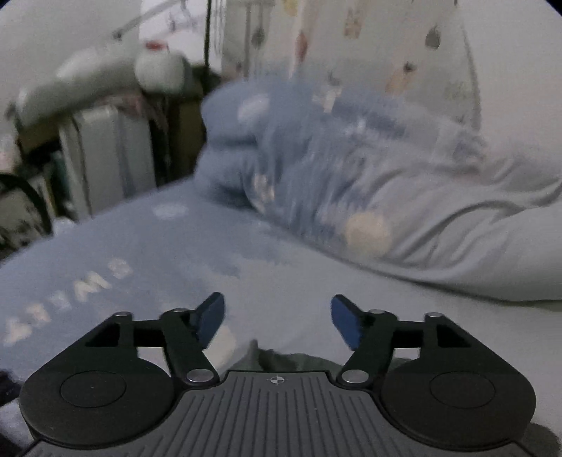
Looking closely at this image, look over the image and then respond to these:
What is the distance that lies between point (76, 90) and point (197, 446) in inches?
44.37

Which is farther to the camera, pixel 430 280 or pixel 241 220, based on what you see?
pixel 241 220

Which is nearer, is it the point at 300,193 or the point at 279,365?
the point at 279,365

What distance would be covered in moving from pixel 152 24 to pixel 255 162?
154.2cm

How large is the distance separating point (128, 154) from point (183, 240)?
0.595 m

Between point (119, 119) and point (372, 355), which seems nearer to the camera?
point (372, 355)

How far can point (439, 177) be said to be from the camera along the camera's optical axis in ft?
1.356

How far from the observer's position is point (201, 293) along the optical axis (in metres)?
0.357

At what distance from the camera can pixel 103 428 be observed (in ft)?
0.105

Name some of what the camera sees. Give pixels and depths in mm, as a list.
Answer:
- garment (299, 362): 262 mm
- sheet (281, 281): 386 mm
- rolled blue quilt (316, 158): 473 mm
- white case (105, 154): 758 mm

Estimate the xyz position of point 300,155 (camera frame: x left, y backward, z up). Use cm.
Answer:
(-4.5, -48.9, 15.3)

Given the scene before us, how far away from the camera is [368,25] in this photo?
2.340 ft

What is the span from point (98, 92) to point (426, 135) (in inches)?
42.45

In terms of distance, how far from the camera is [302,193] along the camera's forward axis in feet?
1.596

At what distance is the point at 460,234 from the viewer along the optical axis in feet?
1.134

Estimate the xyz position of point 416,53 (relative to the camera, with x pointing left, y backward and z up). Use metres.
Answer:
(-0.494, -0.674, 0.646)

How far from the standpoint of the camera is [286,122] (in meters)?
0.510

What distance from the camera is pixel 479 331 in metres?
0.274
